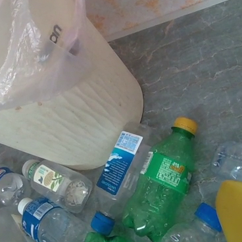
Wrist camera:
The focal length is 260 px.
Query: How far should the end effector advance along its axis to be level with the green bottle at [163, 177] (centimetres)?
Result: Around 16.8 cm to go.
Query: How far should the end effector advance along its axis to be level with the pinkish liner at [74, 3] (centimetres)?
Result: Around 24.4 cm to go.
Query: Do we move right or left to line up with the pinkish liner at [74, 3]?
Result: My answer: left.
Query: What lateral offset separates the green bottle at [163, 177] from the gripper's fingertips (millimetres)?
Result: Maybe 92 mm right.
